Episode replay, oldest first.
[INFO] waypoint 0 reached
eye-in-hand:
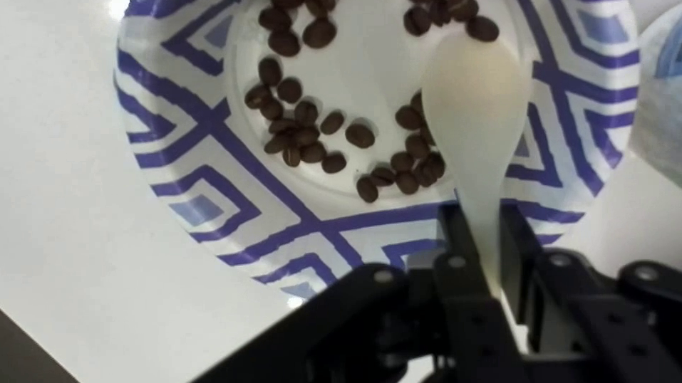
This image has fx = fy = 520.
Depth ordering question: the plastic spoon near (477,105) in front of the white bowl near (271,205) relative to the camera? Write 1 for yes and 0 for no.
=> 1
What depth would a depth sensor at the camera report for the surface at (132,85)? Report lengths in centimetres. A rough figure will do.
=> 16 cm.
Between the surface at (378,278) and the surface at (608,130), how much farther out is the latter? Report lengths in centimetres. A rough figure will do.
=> Depth difference is 5 cm.
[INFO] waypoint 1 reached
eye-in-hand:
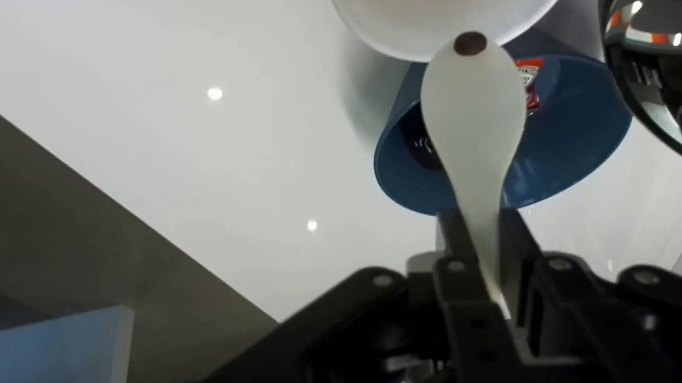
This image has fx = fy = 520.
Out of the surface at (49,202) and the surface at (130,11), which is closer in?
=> The surface at (130,11) is nearer the lens.
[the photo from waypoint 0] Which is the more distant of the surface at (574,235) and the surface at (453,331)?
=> Probably the surface at (574,235).
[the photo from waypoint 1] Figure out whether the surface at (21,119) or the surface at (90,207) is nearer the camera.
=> That would be the surface at (21,119).
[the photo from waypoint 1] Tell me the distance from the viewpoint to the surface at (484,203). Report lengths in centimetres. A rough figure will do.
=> It's roughly 16 cm from the lens.
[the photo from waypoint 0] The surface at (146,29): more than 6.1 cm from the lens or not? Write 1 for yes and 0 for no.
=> 1
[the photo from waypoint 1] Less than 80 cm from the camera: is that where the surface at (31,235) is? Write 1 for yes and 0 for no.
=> 0
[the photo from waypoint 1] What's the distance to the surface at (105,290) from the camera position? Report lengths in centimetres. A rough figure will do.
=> Depth: 239 cm.
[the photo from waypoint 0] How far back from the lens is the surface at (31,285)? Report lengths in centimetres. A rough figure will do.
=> The depth is 25 cm.
